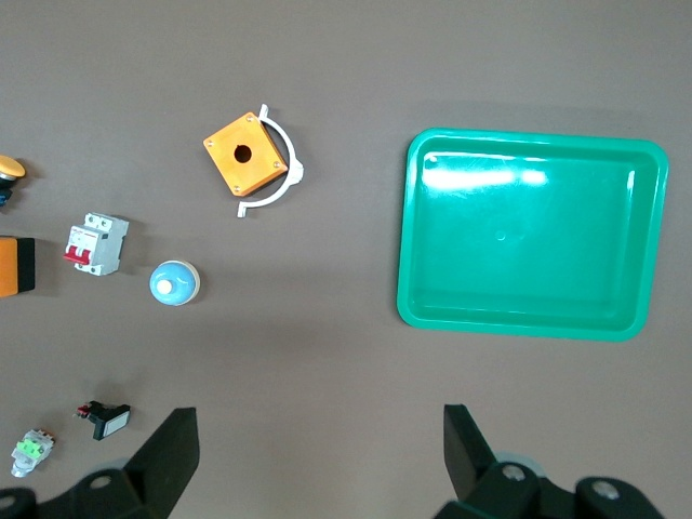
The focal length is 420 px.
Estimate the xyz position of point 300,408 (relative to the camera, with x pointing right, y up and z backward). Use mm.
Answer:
(-71, -215, -610)

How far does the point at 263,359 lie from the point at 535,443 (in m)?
0.413

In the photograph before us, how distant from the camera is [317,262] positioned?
584mm

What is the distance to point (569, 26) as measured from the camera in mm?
536

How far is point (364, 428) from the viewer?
0.610m

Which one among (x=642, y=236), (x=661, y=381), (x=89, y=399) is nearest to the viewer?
(x=642, y=236)

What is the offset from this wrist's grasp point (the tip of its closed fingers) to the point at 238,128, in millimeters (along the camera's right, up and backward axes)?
(-123, 221, -341)

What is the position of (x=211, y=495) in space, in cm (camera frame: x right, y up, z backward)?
(-20.9, -35.7, -63.2)

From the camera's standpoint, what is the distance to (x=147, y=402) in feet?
2.029

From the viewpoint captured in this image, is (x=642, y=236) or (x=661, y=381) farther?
(x=661, y=381)

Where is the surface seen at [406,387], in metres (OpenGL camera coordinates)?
(0.082, -0.181, -0.600)

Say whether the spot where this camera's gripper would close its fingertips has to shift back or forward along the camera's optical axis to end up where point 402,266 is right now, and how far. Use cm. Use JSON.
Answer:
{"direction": "forward", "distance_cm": 39.4}

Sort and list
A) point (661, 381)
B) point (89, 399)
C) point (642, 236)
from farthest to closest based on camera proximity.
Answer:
point (89, 399) > point (661, 381) > point (642, 236)

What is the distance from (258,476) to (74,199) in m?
0.485

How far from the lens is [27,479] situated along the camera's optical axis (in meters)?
0.640

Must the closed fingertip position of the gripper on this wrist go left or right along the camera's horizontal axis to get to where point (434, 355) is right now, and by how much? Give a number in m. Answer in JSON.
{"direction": "right", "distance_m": 0.132}

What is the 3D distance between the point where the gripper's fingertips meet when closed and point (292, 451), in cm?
51.1

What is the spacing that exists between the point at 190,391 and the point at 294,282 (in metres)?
0.227

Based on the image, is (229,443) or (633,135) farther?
(229,443)

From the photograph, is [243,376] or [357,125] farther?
[243,376]

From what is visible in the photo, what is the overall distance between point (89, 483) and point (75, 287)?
23.69 inches

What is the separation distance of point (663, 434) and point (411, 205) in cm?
49.0

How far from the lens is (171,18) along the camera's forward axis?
553mm

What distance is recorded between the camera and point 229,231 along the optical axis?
584mm

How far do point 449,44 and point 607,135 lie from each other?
241 millimetres

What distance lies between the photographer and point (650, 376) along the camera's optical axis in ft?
1.916

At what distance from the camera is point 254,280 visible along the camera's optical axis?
59.1 cm
